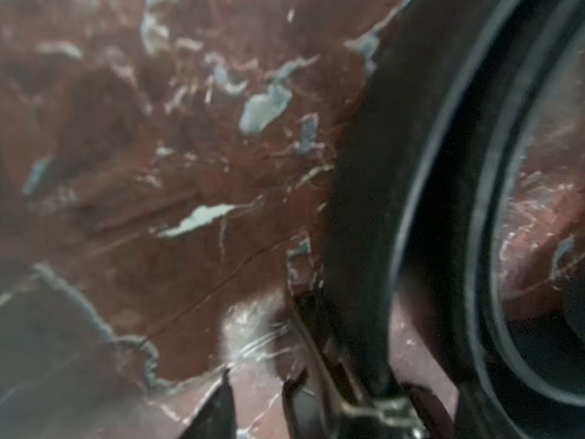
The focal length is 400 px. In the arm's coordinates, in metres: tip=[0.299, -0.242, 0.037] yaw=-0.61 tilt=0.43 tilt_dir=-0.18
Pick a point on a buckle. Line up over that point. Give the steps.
Buckle: pixel (370, 412)
Spot straight below the gripper: (347, 399)
Offset right in the picture ≈ -0.004 m
Offset up in the picture ≈ 0.016 m, ignoring height (the point only appears below the landing spot because of the viewpoint)
Picture right, in the arm's axes = (cos(yaw), sin(yaw)) = (cos(-0.61), sin(-0.61)) = (0.820, -0.573)
Picture up, in the arm's axes = (-sin(yaw), cos(yaw)) = (0.573, 0.820)
Move = offset right · picture right + offset up · picture up = -0.004 · (0.820, -0.573) + 0.016 · (0.573, 0.820) = (0.006, 0.015) m
New position = tip + move = (0.299, -0.242) + (0.006, 0.015) = (0.305, -0.227) m
Distance to move = √(0.006² + 0.015²) = 0.016 m
Lined up to begin with (within 0.02 m)? 0.016 < 0.02, so yes
